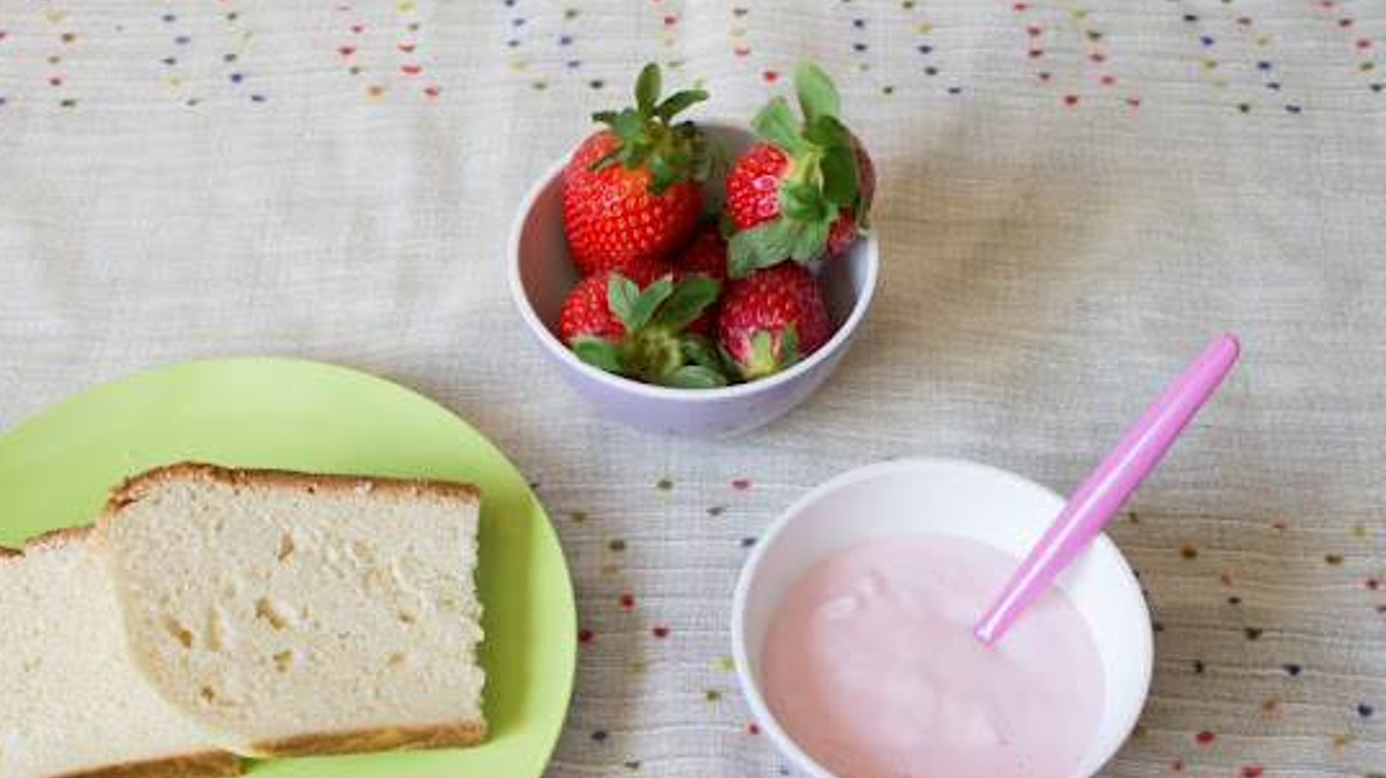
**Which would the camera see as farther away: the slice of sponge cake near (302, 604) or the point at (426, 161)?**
the point at (426, 161)

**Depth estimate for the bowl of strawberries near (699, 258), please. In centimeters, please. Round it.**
about 62 cm

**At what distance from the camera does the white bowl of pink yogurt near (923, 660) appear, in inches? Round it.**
about 22 in

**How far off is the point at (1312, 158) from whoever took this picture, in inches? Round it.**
about 28 in

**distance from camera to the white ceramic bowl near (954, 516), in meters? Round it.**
about 0.59 m

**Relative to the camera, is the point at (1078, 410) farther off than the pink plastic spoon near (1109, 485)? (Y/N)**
Y

